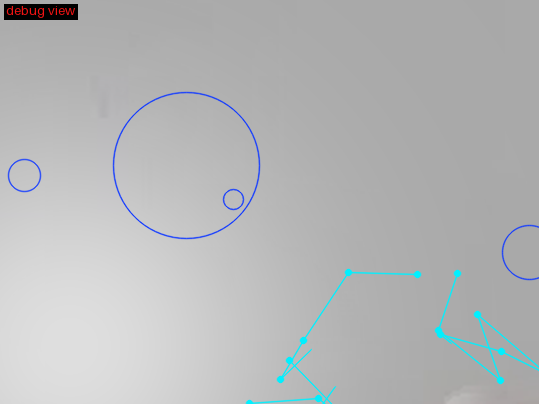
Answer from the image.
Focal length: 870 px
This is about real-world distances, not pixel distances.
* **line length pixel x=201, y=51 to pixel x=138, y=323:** 16.7 cm
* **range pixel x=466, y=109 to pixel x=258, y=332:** 18.3 cm
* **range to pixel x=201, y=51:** 53.0 cm
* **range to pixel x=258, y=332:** 52.8 cm
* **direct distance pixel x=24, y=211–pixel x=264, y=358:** 16.9 cm
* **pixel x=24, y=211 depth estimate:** 54.8 cm
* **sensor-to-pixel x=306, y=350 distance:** 52.3 cm
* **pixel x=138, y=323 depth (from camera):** 53.8 cm
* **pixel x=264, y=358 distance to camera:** 52.7 cm
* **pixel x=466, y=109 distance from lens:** 51.1 cm
